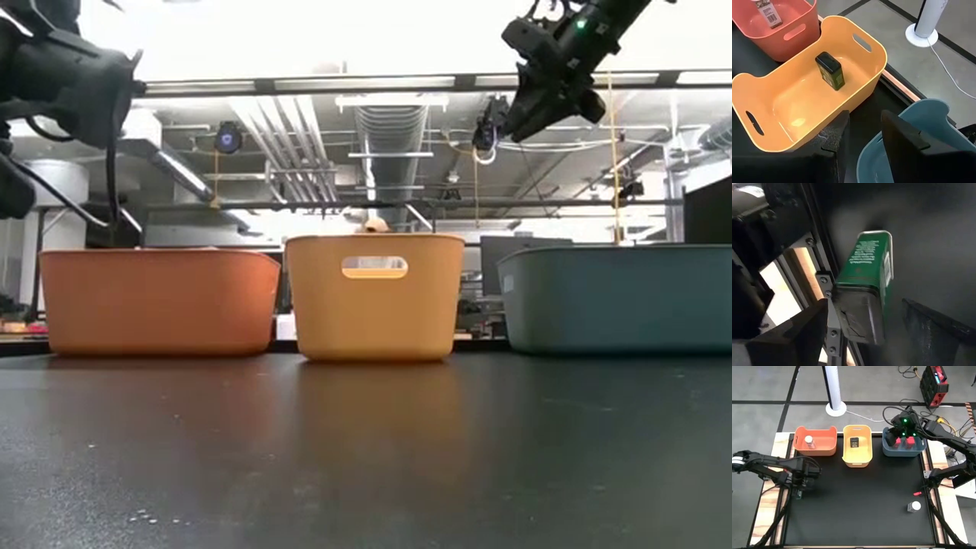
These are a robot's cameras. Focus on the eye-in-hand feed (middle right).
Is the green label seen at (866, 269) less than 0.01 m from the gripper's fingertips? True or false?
False

